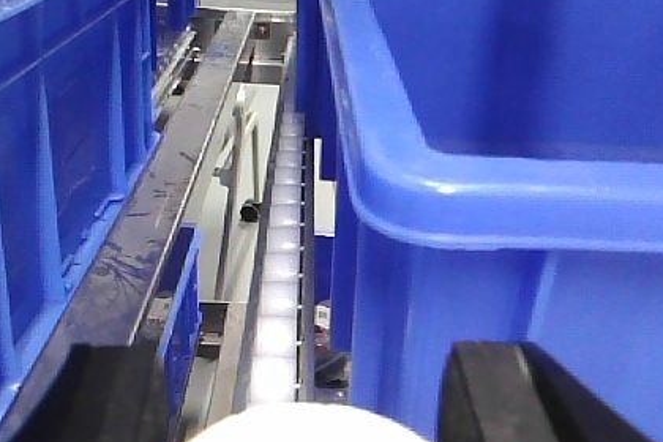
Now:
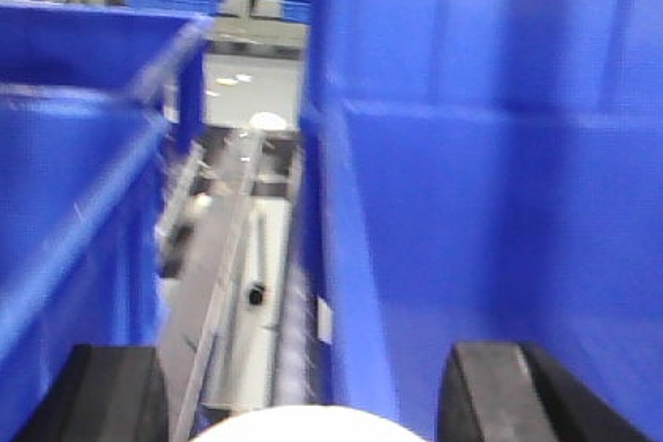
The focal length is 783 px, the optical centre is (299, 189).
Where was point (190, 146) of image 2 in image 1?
[181, 27]
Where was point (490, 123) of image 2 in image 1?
out of view
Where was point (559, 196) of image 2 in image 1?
[553, 17]
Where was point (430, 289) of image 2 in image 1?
[423, 119]
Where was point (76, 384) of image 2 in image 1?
on the gripper
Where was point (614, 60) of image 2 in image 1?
out of view
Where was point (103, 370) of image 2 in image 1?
on the gripper
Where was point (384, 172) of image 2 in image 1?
out of view
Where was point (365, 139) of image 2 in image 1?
out of view
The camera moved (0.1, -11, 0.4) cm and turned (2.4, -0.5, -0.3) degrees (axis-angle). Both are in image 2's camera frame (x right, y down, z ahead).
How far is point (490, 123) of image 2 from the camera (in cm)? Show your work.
Match in image 1: out of view, so can't triangulate
Depth by eye ≈ 58.2 cm
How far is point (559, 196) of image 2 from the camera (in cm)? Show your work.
Match in image 1: (553, 17)
Lens distortion: small
Without the rotation = (553, 17) rotated by (-2.4, 0.5, 0.3) degrees = (559, 52)
Disparity in y = 52 - 196 = -144 px
Pixels from centre = 52 - 189 = -137 px
Depth = (focal length × move down - pixels from centre × move ahead) / disparity = (783 × (-11) - (-137) × 0.4) / (-144) = (-8613 - (-54.8)) / (-144) = -8558.2 / (-144) = 59.4 cm
